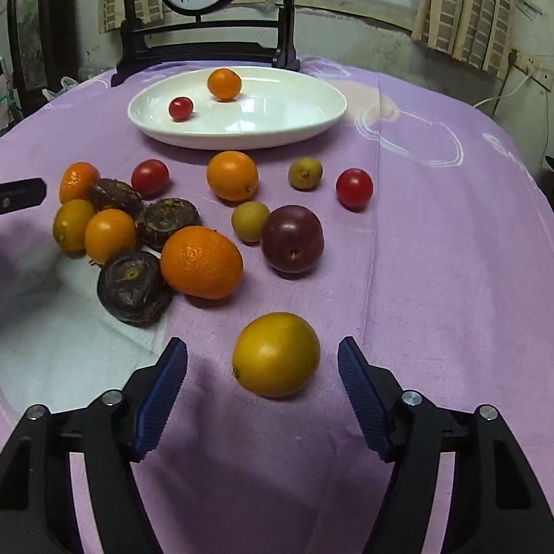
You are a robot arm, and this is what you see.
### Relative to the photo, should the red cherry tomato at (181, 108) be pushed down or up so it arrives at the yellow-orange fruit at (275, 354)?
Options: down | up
down

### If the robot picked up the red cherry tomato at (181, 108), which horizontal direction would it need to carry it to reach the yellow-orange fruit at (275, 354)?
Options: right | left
right

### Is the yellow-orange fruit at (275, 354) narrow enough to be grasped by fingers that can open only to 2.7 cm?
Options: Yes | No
No

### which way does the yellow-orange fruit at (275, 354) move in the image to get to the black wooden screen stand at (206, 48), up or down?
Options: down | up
up

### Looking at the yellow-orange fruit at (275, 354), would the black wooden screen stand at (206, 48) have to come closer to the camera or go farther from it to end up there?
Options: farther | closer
closer

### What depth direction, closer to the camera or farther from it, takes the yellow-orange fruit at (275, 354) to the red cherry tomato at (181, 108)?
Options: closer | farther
farther

